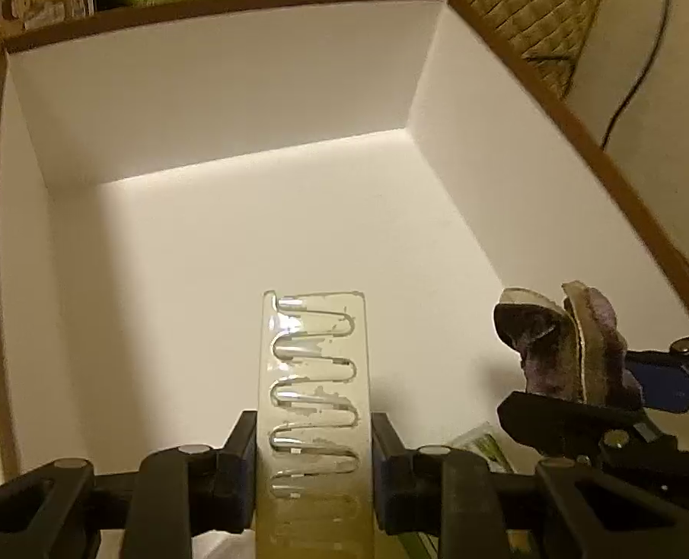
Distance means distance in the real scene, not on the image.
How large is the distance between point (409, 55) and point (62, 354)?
258mm

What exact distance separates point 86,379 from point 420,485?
0.668 ft

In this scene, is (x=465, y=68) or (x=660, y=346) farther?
(x=465, y=68)

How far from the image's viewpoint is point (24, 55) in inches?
8.73

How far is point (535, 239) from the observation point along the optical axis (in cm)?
29.0

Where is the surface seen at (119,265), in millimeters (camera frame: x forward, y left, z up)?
(290, 121, 8)

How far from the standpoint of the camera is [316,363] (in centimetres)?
13.8

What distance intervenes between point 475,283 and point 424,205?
2.38 inches

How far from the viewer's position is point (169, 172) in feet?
1.084

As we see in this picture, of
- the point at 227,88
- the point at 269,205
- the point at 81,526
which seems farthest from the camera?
the point at 269,205

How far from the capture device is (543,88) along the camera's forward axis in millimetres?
257

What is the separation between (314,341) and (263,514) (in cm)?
4.4

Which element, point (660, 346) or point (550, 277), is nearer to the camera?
point (660, 346)

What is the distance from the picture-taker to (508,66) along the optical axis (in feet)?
0.891

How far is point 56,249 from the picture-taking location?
0.938 feet

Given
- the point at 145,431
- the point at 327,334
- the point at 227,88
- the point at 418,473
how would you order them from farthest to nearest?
the point at 227,88 > the point at 145,431 > the point at 327,334 > the point at 418,473

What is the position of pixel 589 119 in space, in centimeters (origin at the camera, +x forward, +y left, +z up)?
(75.5, -35.9, 23.5)

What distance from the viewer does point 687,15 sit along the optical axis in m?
0.551

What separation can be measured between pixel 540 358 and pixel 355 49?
21.3 cm

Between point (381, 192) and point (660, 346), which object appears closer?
point (660, 346)

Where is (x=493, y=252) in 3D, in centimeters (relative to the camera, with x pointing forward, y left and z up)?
(33.0, -8.9, 1.6)

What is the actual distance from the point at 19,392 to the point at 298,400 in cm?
8.8

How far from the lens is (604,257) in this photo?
0.800 ft
